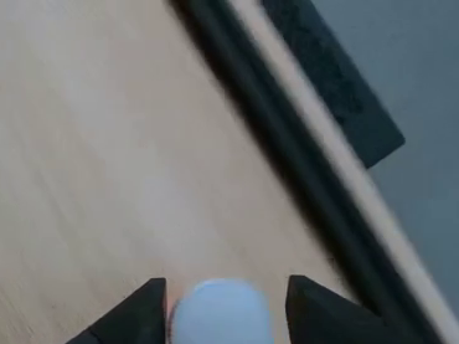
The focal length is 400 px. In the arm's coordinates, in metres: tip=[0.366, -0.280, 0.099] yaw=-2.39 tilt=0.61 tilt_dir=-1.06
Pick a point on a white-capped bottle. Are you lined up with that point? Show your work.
White-capped bottle: at (220, 334)
Where the gripper would land if lowered vertically: (226, 294)
Gap right in the image ≈ -0.005 m
Gap up in the image ≈ -0.010 m
Image right, in the arm's axes = (cos(yaw), sin(yaw)) = (cos(-2.39), sin(-2.39)) = (-0.731, -0.683)
Image up, in the arm's axes = (-sin(yaw), cos(yaw)) = (0.683, -0.731)
Move = gap right × image right + gap up × image up = -0.005 × (-0.731, -0.683) + (-0.010) × (0.683, -0.731) = (-0.003, 0.011) m
New position = tip + move = (0.366, -0.280) + (-0.003, 0.011) = (0.363, -0.269) m
Distance to move = √((-0.003)² + 0.011²) = 0.011 m
Lined up (within 0.02 m)? 0.011 < 0.02, so yes
